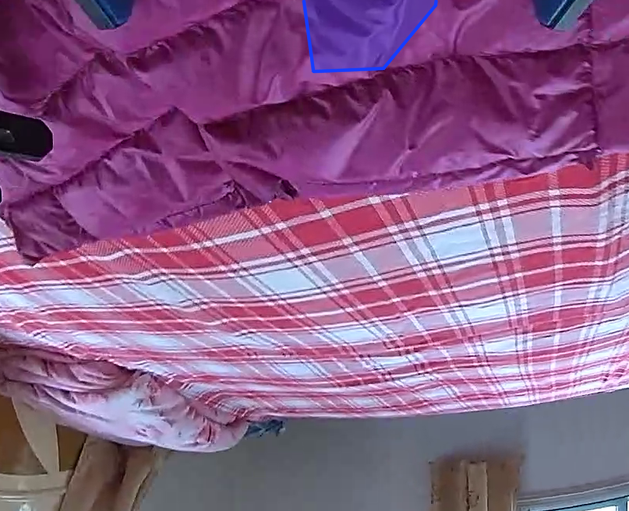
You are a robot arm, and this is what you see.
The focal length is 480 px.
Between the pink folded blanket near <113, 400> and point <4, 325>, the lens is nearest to point <4, 325>.
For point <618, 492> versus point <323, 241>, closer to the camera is point <323, 241>.
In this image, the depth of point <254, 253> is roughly 0.415 m.
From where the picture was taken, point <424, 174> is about 0.265 m away.
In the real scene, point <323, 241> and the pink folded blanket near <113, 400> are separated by 0.793 m, point to point.
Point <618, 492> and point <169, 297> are 2.051 m apart.
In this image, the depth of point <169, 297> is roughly 0.539 m.
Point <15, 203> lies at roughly 0.320 m from the camera.
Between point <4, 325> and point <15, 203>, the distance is 0.669 m.
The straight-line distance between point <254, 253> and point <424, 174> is 0.193 m.
